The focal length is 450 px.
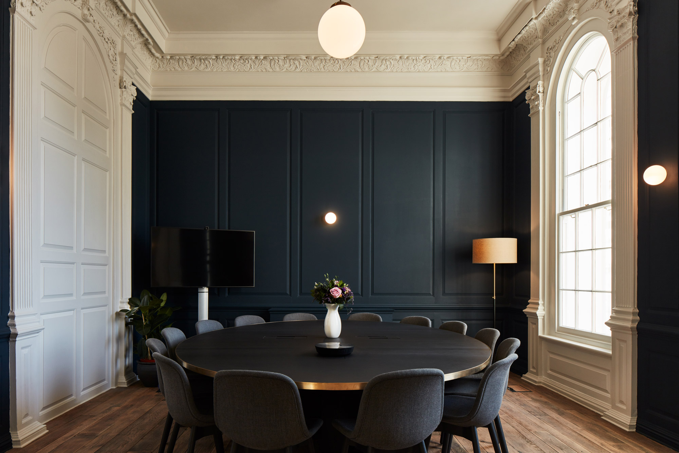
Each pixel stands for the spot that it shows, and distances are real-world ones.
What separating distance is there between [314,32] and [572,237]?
402 cm

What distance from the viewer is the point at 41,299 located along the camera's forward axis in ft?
12.0

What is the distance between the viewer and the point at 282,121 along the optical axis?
6.05 m

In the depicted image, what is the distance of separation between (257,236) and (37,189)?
274 cm

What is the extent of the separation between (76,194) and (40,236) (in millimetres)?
699

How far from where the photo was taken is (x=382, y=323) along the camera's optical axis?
14.2 ft

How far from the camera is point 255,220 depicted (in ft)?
19.6

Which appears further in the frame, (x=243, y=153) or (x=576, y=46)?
(x=243, y=153)

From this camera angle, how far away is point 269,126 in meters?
6.05

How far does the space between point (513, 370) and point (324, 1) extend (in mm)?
5036

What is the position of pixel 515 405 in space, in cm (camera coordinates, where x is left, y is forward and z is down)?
(-165, 420, 168)

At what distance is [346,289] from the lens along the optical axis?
10.6ft

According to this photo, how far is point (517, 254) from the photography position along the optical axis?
5.71m

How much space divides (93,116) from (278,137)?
2.23 meters

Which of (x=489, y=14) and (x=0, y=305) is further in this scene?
(x=489, y=14)

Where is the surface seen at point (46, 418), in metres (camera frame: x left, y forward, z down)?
(2.41, 3.70, 1.58)

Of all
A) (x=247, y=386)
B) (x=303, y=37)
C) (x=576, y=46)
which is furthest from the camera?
(x=303, y=37)

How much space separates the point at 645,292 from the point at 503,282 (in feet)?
8.17

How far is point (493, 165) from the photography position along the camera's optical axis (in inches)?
238

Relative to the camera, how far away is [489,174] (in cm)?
604

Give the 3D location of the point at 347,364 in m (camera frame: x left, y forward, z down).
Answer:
(-0.05, 2.44, 0.75)

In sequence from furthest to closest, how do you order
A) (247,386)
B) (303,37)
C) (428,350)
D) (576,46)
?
(303,37) → (576,46) → (428,350) → (247,386)

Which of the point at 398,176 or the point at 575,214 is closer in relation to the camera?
the point at 575,214
